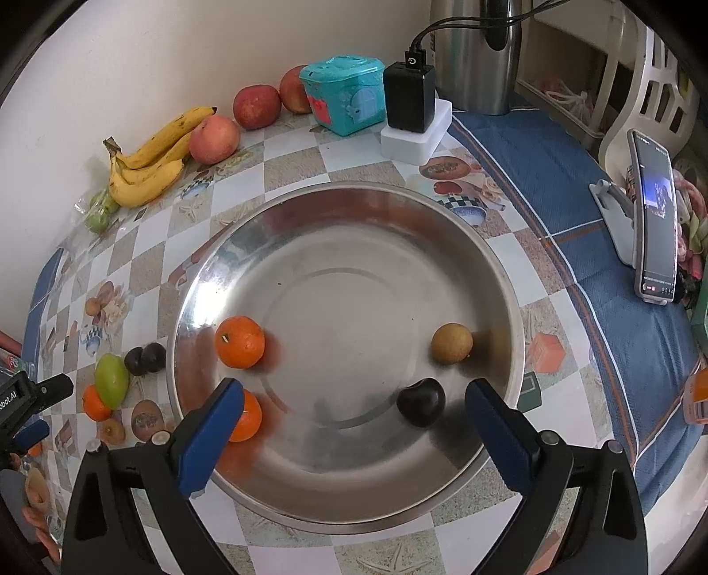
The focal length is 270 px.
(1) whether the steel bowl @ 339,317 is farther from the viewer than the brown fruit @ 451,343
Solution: Yes.
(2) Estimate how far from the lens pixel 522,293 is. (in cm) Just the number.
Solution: 17.2
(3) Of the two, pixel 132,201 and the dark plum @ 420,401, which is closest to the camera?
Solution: dark plum @ 420,401
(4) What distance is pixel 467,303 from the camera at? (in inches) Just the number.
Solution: 6.6
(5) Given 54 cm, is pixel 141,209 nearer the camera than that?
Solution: Yes.
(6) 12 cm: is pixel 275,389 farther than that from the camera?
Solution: Yes.
